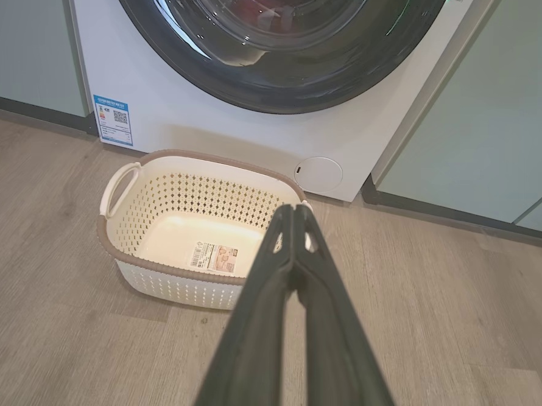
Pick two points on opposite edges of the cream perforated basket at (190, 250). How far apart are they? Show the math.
Real span: about 25.1 cm
Opposite edges: (178, 302), (214, 156)
Span in pixels = sqrt((214 - 178)^2 + (302 - 156)^2) = 150 px
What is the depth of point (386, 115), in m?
0.57
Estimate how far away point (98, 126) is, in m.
0.64
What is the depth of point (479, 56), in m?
0.49
